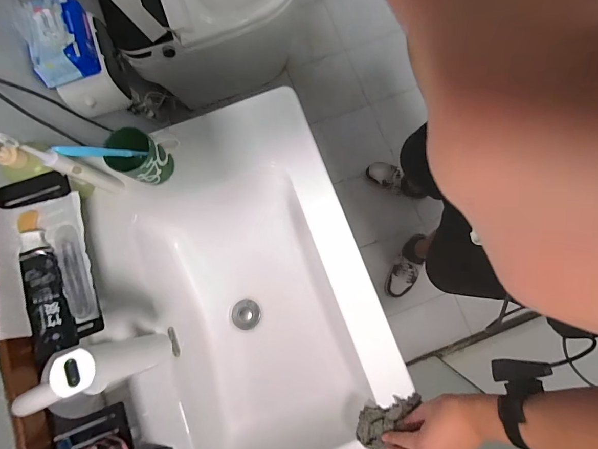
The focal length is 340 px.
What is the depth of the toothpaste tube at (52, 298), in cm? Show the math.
Edge pixels: (36, 229), (57, 352)
Real span: about 17.6 cm
Span in pixels = sqrt((57 - 36)^2 + (352 - 229)^2) = 125 px
Depth = focal length * real span / span in pixels = 340 * 17.6 / 125 = 47.9 cm
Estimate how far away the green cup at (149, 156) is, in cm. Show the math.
Edge pixels: (105, 140), (174, 170)
Real span: about 13.6 cm
Span in pixels = sqrt((174 - 105)^2 + (170 - 140)^2) = 75 px
Depth = focal length * real span / span in pixels = 340 * 13.6 / 75 = 61.7 cm
